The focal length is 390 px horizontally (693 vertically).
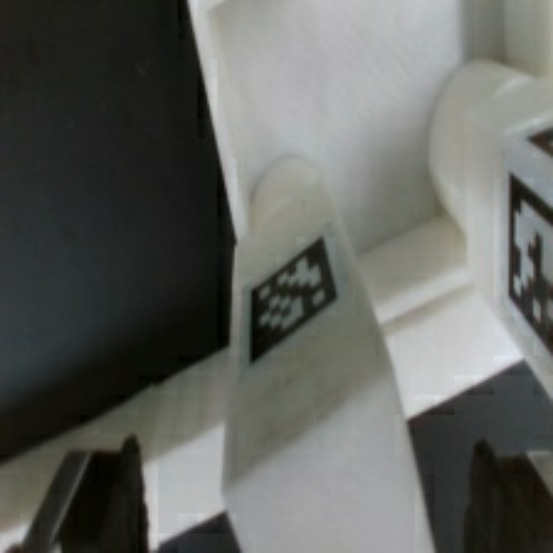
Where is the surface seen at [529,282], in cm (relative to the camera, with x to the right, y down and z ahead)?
(6.1, 0.2, 9.6)

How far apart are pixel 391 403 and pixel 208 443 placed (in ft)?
0.29

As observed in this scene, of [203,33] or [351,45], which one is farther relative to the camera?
[351,45]

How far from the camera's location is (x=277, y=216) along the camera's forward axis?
11.7 centimetres

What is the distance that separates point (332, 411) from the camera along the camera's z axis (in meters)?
0.06

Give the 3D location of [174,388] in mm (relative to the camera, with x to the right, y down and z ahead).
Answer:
(-43, 27, 158)

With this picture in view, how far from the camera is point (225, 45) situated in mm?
133

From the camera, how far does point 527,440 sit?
7.08 inches

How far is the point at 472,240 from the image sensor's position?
0.12 metres

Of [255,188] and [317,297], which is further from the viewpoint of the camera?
[255,188]

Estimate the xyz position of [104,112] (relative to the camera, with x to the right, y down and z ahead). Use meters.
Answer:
(-0.061, -0.031, 0.136)

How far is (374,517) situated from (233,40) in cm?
10.1

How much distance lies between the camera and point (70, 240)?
0.15 meters

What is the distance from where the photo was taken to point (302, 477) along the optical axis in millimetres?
62

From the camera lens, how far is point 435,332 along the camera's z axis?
13.3 centimetres

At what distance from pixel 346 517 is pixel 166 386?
112 mm

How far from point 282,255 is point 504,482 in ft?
0.18

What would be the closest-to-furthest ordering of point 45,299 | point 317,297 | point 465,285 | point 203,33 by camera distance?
1. point 317,297
2. point 203,33
3. point 465,285
4. point 45,299

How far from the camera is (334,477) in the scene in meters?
0.06

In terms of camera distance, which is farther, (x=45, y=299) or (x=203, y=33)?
(x=45, y=299)

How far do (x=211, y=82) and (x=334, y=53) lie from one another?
0.05 meters

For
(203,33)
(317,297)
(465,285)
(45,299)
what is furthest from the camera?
(45,299)

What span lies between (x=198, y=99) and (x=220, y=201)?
0.072ft
